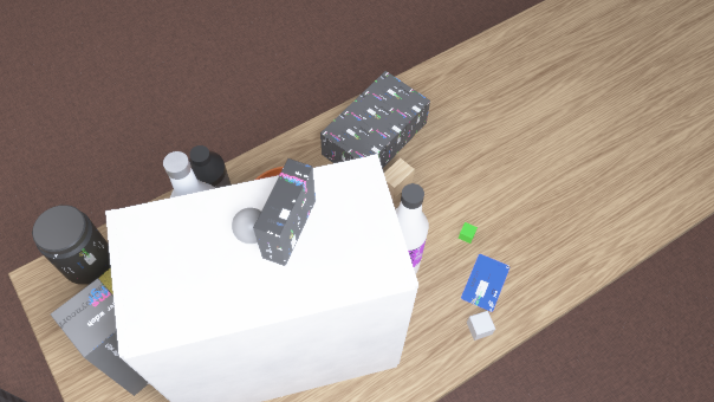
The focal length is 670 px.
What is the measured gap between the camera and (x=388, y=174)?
1.120m

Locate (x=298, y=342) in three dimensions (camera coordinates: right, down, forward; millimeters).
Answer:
(-68, 163, 779)

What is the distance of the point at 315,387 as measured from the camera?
988 millimetres

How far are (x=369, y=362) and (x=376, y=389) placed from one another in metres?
0.073

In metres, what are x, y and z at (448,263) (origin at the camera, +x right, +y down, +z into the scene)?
(0.148, 0.100, 1.088)

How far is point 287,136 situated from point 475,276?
410 mm

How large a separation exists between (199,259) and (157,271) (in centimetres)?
4.5

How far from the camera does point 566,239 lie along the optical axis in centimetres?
111.0

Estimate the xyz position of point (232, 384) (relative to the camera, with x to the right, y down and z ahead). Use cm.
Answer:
(-16.0, 23.6, 86.5)

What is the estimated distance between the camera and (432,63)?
4.208 ft

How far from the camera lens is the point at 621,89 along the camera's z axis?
1.258 metres

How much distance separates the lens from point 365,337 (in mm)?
832

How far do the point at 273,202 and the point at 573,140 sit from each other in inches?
28.07

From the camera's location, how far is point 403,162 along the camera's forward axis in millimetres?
1131

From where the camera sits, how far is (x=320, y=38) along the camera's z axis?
229.7 centimetres

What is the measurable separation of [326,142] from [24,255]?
3.952 feet

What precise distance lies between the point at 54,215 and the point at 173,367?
1.214 feet

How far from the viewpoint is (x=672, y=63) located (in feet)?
4.227
